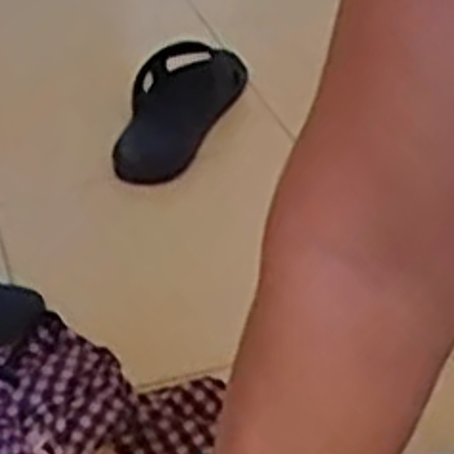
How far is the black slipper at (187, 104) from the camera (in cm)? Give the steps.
Opposite edges: (217, 47), (120, 180)
True size across the view: about 16.4 cm
Size in pixels = sqrt((217 - 120)^2 + (180 - 47)^2) = 165 px
Focal length: about 1130 px
Depth = focal length * true size / size in pixels = 1130 * 16.4 / 165 = 112.3 cm
